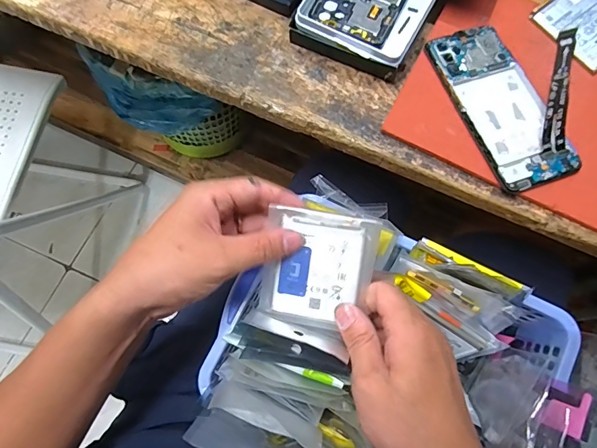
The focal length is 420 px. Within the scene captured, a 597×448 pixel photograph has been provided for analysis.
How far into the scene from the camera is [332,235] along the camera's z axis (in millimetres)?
307

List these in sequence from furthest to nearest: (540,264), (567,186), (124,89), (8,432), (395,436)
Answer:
(124,89), (540,264), (567,186), (8,432), (395,436)

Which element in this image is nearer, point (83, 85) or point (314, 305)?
point (314, 305)

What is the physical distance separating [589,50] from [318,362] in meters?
0.36

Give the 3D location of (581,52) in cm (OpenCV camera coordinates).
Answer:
(25.1, -15.2, 37.0)

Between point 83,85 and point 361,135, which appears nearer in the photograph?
point 361,135

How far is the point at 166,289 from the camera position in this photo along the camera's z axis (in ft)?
0.88

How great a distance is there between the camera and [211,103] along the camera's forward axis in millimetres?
720

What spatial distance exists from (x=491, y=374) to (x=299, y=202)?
0.715 feet

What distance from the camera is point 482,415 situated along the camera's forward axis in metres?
0.33

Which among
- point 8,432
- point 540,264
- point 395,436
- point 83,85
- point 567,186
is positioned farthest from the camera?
point 83,85

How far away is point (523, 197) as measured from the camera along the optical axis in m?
0.33

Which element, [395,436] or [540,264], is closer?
[395,436]

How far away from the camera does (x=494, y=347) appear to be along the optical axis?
1.143 feet

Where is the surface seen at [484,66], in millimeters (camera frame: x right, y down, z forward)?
(162, -136, 362)

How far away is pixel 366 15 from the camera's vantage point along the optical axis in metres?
0.37

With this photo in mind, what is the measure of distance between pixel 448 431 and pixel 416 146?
211 millimetres

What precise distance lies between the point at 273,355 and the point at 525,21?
36.9 centimetres

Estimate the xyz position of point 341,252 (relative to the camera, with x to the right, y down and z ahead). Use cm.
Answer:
(3.2, 2.1, 30.8)

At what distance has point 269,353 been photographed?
0.29m

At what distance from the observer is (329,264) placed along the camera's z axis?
1.020 feet

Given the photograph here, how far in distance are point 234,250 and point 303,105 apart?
0.479 feet

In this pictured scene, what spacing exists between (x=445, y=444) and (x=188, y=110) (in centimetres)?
63.7
